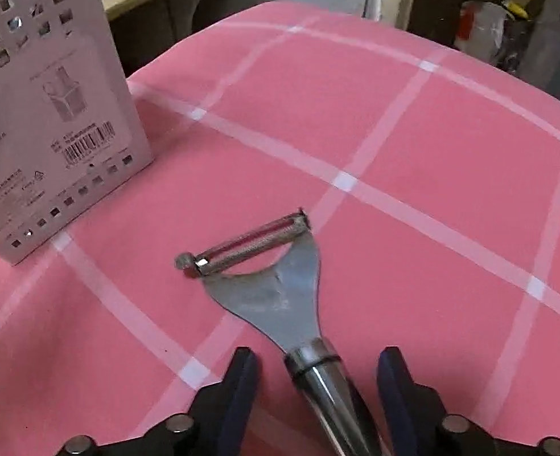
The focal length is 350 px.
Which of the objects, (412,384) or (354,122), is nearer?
(412,384)

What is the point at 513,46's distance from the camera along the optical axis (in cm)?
105.9

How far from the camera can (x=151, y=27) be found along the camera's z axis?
600 mm

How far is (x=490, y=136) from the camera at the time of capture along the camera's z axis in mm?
162

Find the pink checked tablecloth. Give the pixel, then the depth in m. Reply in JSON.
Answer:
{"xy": [482, 203], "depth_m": 0.146}

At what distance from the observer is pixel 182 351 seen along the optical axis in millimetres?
125

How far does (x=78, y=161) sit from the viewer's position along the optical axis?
149mm

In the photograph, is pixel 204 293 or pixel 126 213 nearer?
pixel 204 293

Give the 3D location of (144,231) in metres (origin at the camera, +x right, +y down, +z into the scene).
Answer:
(-0.064, 0.001, 0.157)

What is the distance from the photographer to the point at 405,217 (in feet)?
0.485

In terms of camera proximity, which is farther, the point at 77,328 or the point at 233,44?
the point at 233,44

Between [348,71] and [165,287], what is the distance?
159 mm

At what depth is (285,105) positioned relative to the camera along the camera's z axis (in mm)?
191

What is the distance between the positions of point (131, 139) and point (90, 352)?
0.337 feet

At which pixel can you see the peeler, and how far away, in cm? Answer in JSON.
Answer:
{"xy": [294, 300], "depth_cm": 13.0}

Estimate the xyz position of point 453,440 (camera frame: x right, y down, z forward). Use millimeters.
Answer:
(39, 47, 61)

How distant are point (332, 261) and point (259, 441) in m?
0.075

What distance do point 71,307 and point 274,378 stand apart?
0.322ft

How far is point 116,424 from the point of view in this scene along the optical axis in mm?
109
